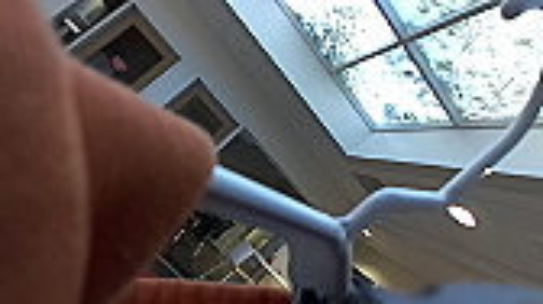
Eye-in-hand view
> Which lies at a shorter distance from the camera: the point at (353,147) or the point at (447,176)?
the point at (447,176)
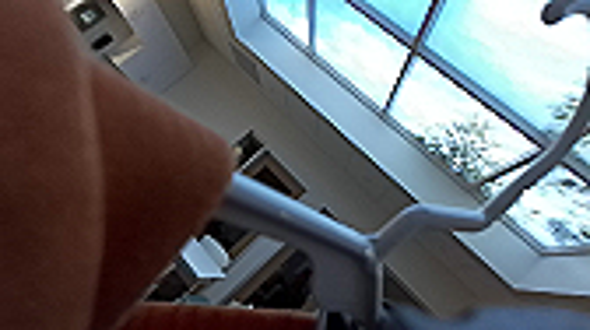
> Which lies at a shorter distance from the camera: the point at (423,50) or the point at (402,142)?
the point at (423,50)
